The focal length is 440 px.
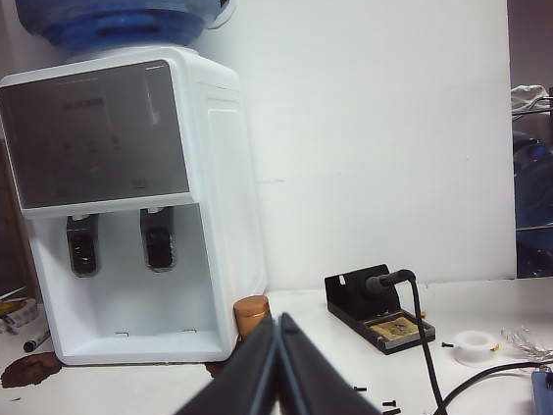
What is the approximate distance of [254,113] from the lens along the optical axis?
738mm

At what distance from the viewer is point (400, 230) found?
747mm

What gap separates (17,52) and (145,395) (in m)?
0.60

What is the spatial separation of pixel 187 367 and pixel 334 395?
546 millimetres

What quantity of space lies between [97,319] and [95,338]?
28mm

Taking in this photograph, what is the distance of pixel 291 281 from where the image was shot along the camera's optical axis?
78.7cm

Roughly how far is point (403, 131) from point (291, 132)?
17.9cm

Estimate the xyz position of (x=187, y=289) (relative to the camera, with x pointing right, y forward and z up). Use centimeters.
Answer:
(-12.1, 60.4, -11.2)

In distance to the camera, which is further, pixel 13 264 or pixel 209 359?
pixel 13 264

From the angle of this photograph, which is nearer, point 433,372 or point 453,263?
point 433,372

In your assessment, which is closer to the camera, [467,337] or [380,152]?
[467,337]

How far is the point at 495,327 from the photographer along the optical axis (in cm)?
58.0

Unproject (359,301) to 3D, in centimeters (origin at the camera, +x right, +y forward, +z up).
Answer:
(11.4, 61.6, -13.0)

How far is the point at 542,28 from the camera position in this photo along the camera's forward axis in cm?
210.1

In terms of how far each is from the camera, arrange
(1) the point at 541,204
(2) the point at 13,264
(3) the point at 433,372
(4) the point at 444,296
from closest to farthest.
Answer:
1. (3) the point at 433,372
2. (4) the point at 444,296
3. (1) the point at 541,204
4. (2) the point at 13,264

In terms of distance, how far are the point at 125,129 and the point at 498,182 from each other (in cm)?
56.6

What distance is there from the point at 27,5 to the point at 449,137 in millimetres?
632

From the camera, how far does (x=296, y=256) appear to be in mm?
777

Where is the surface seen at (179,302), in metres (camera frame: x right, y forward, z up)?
(-0.133, 0.612, -0.131)

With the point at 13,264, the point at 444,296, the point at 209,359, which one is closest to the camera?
the point at 209,359

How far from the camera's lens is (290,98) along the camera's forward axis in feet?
2.39

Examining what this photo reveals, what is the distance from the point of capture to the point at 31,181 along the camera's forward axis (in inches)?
21.23

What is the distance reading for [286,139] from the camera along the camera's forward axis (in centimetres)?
74.1
